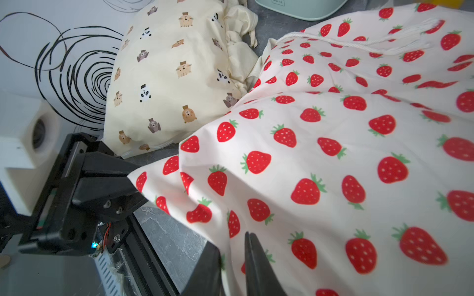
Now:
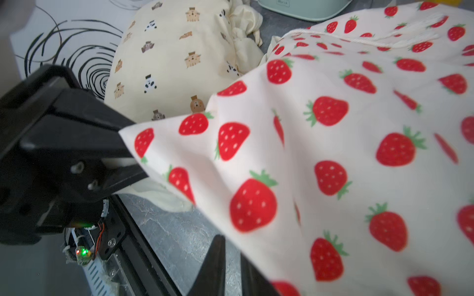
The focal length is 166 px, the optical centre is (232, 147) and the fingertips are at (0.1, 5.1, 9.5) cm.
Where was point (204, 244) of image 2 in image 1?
[196, 244]
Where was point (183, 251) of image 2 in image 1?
[178, 249]
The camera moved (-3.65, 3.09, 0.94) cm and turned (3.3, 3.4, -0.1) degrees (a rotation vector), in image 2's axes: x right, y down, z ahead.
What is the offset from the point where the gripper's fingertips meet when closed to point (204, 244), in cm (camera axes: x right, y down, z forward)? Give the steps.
In image 1: (196, 244)
Lens distortion: small
Corrected for the turn = (196, 244) rotated by (-3.3, -3.4, 0.1) degrees = (184, 259)
Disparity in x = 184 − 204 = -20 px
Pixels from centre = 184 − 232 = -48 px
Depth = (focal length × move right − pixels from centre × move ahead) ÷ disparity = (166 × (-3.65) − (-48) × 0.94) ÷ (-20) = (-605.9 − (-45.12)) ÷ (-20) = -560.78 ÷ (-20) = 28.0 cm
Right of the camera ≈ -4.8 cm
Down from the camera ≈ 15.2 cm
Offset = (right, down, depth) − fingertips = (-4.8, 15.2, 28.0) − (0.1, 5.1, 9.5) = (-4.9, 10.1, 18.5) cm
Between the fingers? no
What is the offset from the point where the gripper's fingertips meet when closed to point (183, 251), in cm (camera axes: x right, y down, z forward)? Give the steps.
In image 1: (178, 249)
Lens distortion: small
Corrected for the turn = (178, 249) rotated by (-3.3, -3.4, 0.1) degrees = (164, 265)
Disparity in x = 164 − 183 = -19 px
Pixels from centre = 164 − 232 = -68 px
Depth = (focal length × move right − pixels from centre × move ahead) ÷ disparity = (166 × (-3.65) − (-68) × 0.94) ÷ (-19) = (-605.9 − (-63.92)) ÷ (-19) = -541.98 ÷ (-19) = 28.5 cm
Right of the camera ≈ -8.5 cm
Down from the camera ≈ 16.6 cm
Offset = (right, down, depth) − fingertips = (-8.5, 16.6, 28.5) − (0.1, 5.1, 9.5) = (-8.6, 11.5, 19.0) cm
Between the fingers? no
